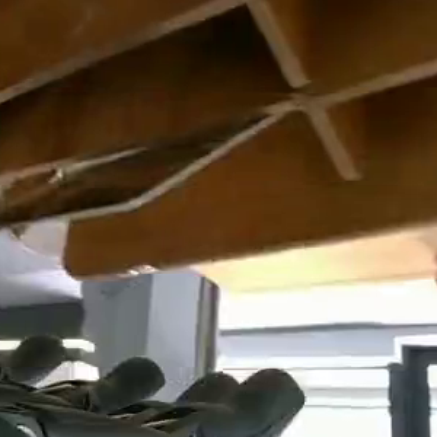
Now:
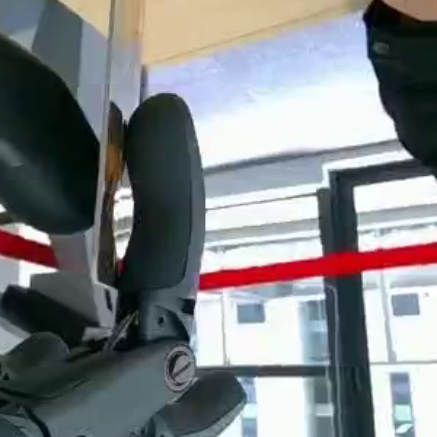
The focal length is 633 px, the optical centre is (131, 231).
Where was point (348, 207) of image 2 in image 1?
[421, 385]
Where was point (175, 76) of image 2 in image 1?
hidden
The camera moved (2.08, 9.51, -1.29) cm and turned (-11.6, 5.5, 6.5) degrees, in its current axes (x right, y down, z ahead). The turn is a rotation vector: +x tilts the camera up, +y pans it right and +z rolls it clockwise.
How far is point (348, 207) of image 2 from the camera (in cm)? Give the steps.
In image 1: (421, 385)
Lens distortion: small
Without the rotation = (421, 385) rotated by (11.6, -5.5, -6.5) degrees = (352, 223)
Shift in y = 223 - 207 = 16 px
Pixels from centre = 223 - 231 = -8 px
Depth = (focal length * move down - pixels from centre * move ahead) / shift = (633 * 9.51 - (-8) * (-1.29)) / 16 = (6019.83 - 10.32) / 16 = 6009.51 / 16 = 375.6 cm
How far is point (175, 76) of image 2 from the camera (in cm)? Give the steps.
In image 1: hidden, so can't triangulate
Depth by eye: about 249.4 cm
